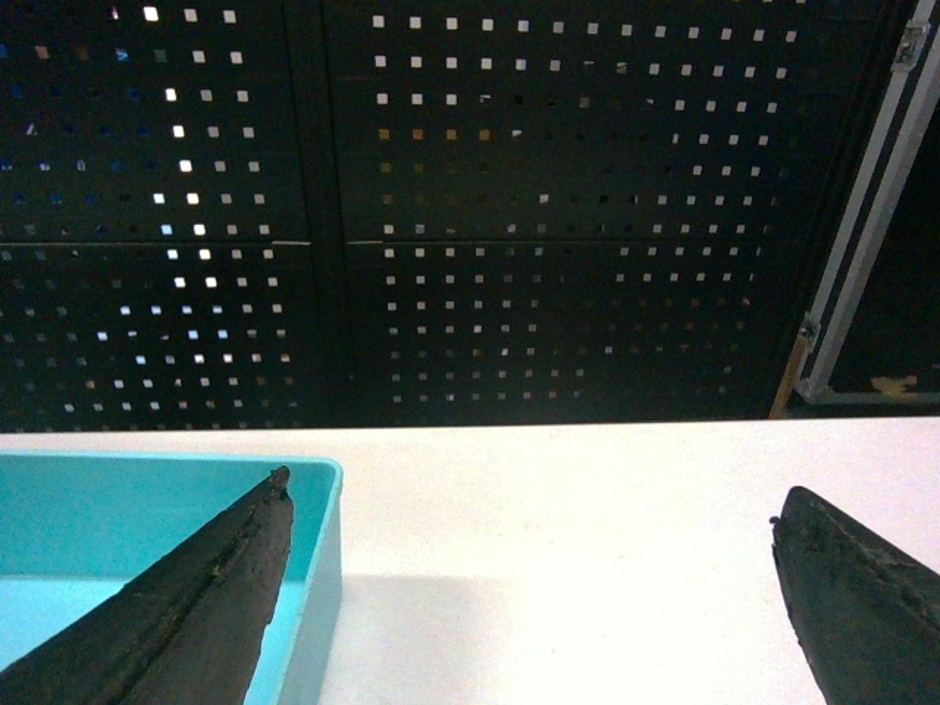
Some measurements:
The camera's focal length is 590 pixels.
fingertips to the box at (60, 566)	left by 28.5 centimeters, then down by 23.5 centimeters, then forward by 18.2 centimeters
